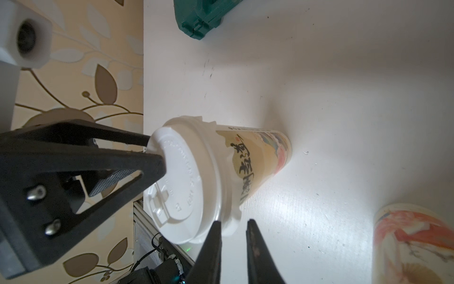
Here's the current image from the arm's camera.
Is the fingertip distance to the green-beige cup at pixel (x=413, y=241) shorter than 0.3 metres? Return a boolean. True
